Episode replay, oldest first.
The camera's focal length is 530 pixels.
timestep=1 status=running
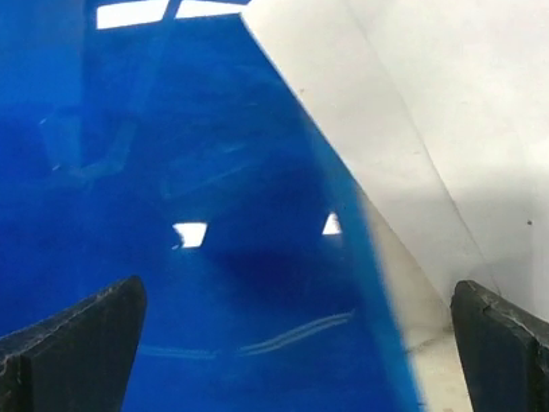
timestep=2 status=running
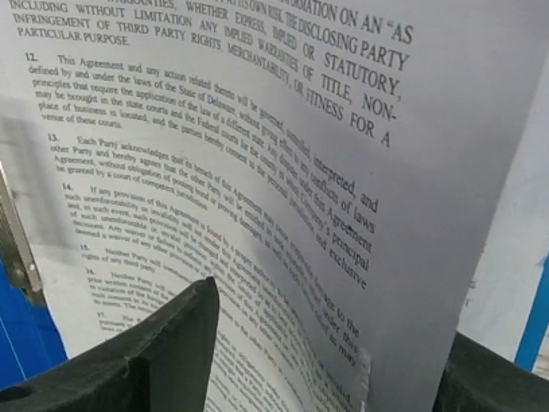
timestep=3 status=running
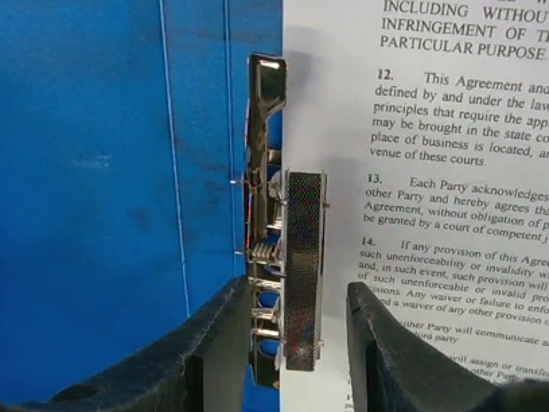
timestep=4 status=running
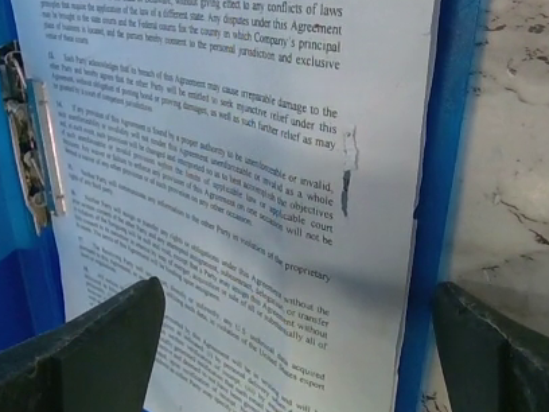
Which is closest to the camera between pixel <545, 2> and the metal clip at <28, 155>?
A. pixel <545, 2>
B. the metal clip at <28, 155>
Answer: A
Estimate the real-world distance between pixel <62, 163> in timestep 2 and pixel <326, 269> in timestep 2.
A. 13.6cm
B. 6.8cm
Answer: A
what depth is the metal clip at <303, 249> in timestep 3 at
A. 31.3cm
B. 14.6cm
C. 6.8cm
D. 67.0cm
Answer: B
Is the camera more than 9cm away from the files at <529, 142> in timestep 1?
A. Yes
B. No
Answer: A
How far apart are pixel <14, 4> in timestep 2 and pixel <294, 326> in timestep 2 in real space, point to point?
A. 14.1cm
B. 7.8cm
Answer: A
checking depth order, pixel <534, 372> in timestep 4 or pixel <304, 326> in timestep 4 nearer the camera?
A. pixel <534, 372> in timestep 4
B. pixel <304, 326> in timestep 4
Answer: A
